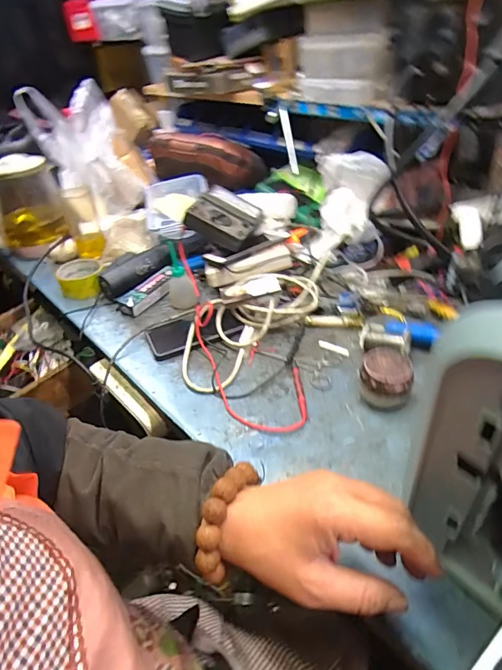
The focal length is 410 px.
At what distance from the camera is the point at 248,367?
0.60 metres

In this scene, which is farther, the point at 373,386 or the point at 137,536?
the point at 373,386

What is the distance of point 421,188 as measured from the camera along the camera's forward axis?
2.841 feet

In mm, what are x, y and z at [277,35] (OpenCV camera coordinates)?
(59, -664, 919)

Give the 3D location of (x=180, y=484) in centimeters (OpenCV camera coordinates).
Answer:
(-5.7, 12.1, 33.3)

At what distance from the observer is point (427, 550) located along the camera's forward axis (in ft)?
0.90

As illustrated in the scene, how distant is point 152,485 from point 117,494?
29 millimetres

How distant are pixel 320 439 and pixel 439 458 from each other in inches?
7.91

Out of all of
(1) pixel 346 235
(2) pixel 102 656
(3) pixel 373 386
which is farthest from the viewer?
(1) pixel 346 235

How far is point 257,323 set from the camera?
0.66 metres

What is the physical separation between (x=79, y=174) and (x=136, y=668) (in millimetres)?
958

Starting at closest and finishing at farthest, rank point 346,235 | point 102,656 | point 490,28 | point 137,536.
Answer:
point 102,656 → point 137,536 → point 490,28 → point 346,235

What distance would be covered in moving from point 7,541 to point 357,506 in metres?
0.22

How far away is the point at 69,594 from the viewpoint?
0.826ft

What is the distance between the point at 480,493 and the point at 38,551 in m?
0.29

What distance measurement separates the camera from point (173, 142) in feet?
3.19

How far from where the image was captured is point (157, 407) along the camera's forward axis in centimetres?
55.3

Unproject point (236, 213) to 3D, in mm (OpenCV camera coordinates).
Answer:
(-28, -230, 780)

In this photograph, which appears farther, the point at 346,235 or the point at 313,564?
the point at 346,235

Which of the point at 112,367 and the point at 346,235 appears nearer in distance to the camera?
the point at 112,367

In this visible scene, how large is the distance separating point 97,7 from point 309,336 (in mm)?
1190

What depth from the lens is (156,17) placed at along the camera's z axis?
1001 millimetres

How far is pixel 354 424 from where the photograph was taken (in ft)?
1.64
